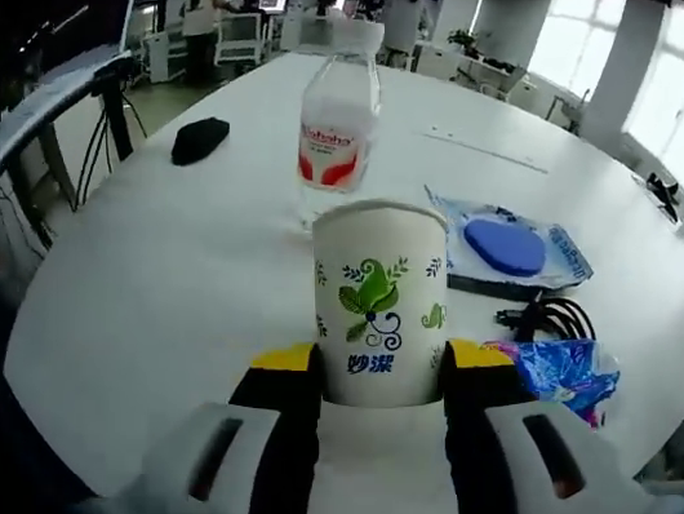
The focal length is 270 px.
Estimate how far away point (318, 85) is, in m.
0.151
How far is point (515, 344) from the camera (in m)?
0.170
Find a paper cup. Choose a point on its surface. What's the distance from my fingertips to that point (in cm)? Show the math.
Where the fingertips would meet: at (377, 329), depth ~ 12.4 cm
Paper cup: at (378, 248), depth ~ 9.8 cm
Ahead = object depth - fingertip depth = 9.8 - 12.4 = -2.6 cm
Right of the fingertips ~ 0.1 cm
Down from the fingertips ~ -4.2 cm
Straight-line distance = sqrt(ahead**2 + right**2 + down**2) = sqrt((-2.6)**2 + 0.1**2 + (-4.2)**2) = 4.9 cm
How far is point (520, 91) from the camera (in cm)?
275.0
